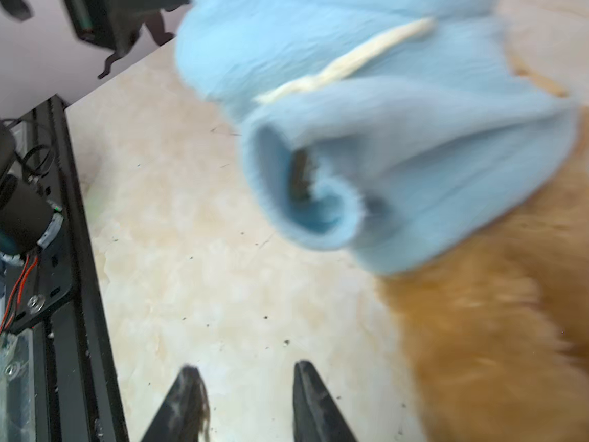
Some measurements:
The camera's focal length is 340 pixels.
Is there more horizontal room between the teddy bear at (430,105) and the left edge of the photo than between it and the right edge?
yes

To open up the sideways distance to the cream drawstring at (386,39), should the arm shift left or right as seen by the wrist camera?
left

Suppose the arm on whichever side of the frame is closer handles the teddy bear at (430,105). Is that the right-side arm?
yes

